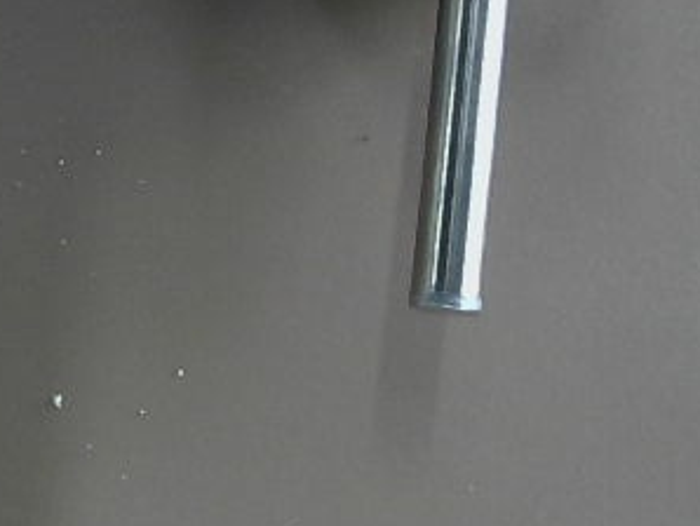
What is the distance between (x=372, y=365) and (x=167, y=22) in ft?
0.394

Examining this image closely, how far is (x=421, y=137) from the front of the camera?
333 millimetres

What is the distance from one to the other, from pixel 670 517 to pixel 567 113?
13.0 cm

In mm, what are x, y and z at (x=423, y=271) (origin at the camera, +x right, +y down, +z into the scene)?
(19, 2, 280)

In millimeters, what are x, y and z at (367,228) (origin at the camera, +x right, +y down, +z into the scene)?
(5, -10, 331)

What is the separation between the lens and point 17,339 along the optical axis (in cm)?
31.9

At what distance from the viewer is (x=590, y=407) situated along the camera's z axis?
13.35 inches

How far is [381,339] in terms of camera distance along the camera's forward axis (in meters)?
0.332

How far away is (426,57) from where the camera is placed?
333 millimetres

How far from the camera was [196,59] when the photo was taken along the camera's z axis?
325mm

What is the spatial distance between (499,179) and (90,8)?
0.438 feet

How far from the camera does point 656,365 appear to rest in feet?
1.120

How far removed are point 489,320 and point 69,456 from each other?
134 mm

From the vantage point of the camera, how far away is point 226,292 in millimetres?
326

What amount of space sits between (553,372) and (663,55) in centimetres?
10.4

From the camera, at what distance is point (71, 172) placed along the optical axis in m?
0.321

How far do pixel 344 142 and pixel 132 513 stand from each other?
129 millimetres

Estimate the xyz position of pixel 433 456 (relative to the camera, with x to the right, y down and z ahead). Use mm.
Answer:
(26, 60, 333)
